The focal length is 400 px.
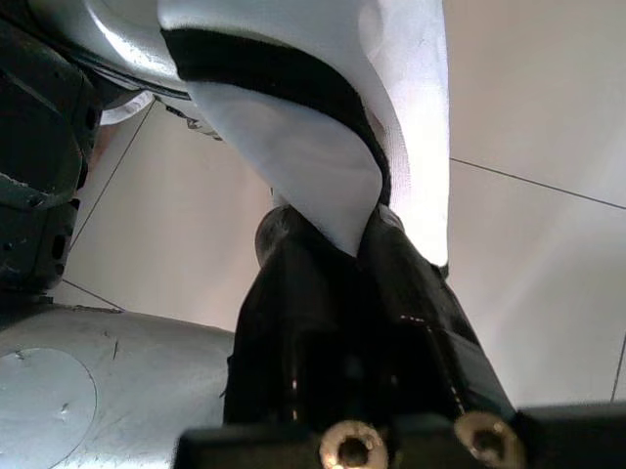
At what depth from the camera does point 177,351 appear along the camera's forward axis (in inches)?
7.45

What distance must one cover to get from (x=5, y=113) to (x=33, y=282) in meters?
0.08

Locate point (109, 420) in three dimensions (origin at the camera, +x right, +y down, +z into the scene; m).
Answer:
(-0.085, 0.081, 0.165)

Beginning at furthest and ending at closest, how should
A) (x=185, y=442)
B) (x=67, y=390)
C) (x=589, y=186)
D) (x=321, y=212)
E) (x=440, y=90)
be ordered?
1. (x=589, y=186)
2. (x=67, y=390)
3. (x=440, y=90)
4. (x=321, y=212)
5. (x=185, y=442)

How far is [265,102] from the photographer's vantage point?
0.07 m

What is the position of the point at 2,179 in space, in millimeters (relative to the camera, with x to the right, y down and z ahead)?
(-142, -23, 180)

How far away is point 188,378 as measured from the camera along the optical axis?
0.18 meters

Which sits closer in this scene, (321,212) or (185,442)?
(185,442)

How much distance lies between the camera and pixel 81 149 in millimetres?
236

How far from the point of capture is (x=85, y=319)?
188mm

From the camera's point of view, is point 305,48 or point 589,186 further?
point 589,186

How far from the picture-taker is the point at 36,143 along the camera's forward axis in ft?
0.66

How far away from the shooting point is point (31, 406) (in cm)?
15.5

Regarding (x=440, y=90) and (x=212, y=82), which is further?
(x=440, y=90)

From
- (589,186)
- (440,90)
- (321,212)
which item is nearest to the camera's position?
(321,212)

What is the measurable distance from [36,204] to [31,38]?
9.4cm

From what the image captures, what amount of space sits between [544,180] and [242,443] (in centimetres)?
86.5

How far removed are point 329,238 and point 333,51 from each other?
3.4cm

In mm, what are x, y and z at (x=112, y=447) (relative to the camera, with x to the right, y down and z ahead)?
(-83, 92, 163)

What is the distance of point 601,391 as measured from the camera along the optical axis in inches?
25.29

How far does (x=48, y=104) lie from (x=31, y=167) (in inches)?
1.64

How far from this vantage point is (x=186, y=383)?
0.18 metres
